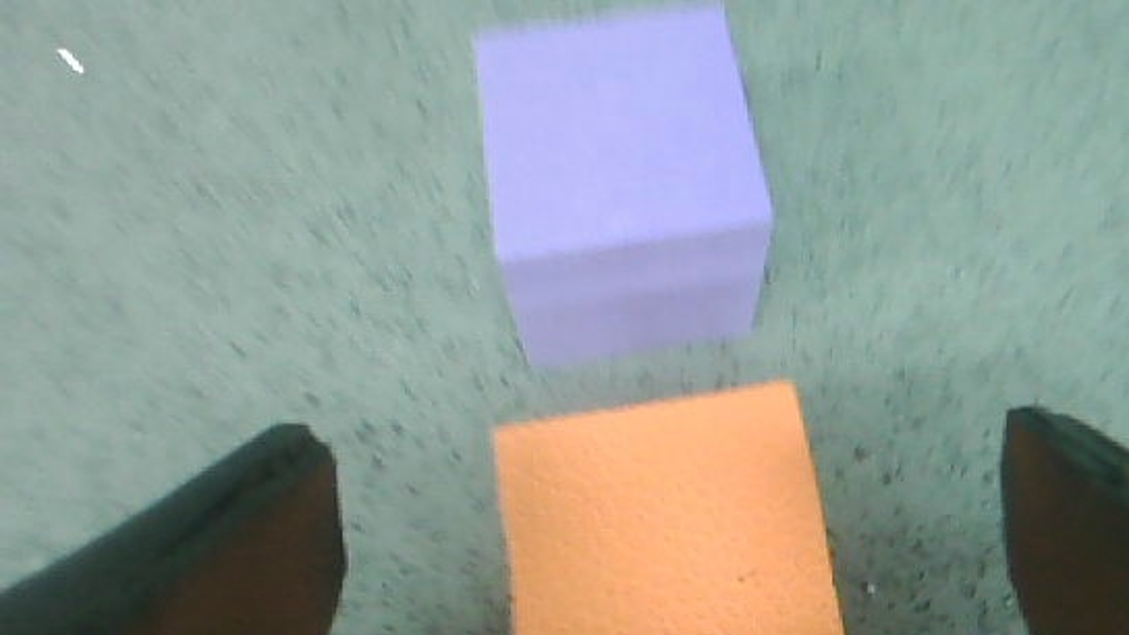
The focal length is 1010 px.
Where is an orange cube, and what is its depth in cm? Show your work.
Position in the image: (669, 602)
Endpoints: (512, 608), (831, 556)
Apparent size = sqrt((831 - 512)^2 + (608 - 556)^2) = 323 px
Physical size ≈ 5.7 cm
Depth = focal length * physical size / apparent size = 1010 * 5.7 / 323 = 17.8 cm
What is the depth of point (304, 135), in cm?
30.1
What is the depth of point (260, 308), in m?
0.274
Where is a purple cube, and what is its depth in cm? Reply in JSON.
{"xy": [621, 183], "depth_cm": 22.2}
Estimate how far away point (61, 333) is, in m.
0.271
